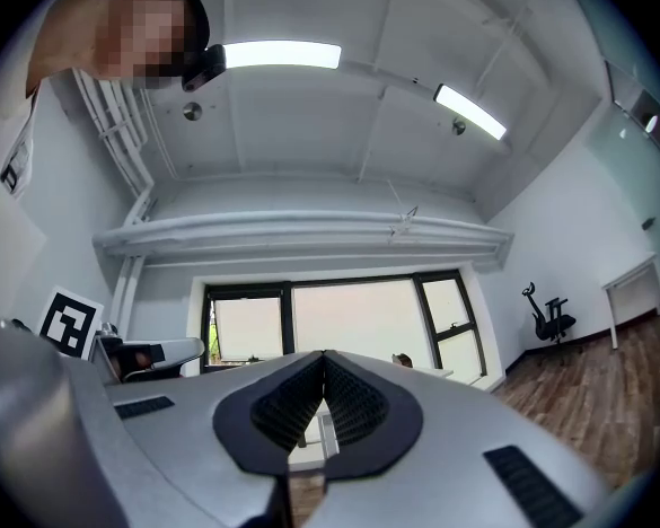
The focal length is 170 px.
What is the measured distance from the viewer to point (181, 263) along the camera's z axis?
1414 millimetres

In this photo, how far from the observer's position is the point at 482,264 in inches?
86.33

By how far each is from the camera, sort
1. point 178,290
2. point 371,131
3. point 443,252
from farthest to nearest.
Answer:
point 443,252, point 371,131, point 178,290

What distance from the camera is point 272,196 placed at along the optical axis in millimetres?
1853

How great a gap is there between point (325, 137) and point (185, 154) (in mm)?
1802

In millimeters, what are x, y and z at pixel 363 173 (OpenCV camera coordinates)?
(503, -1338, 2331)

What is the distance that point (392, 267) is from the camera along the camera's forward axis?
1.865 metres

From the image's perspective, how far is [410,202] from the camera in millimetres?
2258

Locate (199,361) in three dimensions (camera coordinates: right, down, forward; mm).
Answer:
(-1265, 945, 1257)

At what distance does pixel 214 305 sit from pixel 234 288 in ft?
1.009

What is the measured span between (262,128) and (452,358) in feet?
12.060

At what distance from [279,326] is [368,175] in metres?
2.379

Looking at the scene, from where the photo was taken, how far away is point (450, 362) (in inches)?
68.68

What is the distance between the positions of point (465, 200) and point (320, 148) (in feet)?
9.380

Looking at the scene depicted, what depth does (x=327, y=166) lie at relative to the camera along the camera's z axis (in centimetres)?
216.8

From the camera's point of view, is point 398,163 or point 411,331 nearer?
point 411,331

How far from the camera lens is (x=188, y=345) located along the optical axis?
6.09 inches

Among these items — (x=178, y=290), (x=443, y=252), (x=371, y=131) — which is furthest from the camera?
(x=443, y=252)

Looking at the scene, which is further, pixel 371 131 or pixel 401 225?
pixel 371 131

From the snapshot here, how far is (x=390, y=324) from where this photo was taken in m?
1.883

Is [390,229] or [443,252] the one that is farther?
[443,252]

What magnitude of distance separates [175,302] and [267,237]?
110.8 cm

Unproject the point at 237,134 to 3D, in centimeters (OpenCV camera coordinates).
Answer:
(-105.7, -151.0, 155.5)
